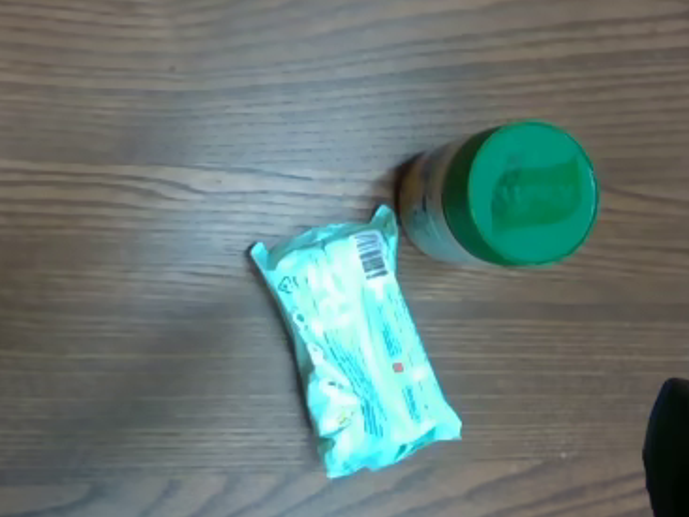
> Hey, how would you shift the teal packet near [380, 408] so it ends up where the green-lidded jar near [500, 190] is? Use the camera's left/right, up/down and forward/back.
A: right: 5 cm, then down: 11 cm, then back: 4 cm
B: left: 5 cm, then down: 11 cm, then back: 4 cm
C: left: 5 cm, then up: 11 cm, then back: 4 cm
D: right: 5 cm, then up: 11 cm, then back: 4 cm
D
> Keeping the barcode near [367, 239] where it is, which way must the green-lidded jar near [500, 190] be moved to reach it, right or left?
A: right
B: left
B
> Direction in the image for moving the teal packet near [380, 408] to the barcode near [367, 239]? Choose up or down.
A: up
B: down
A
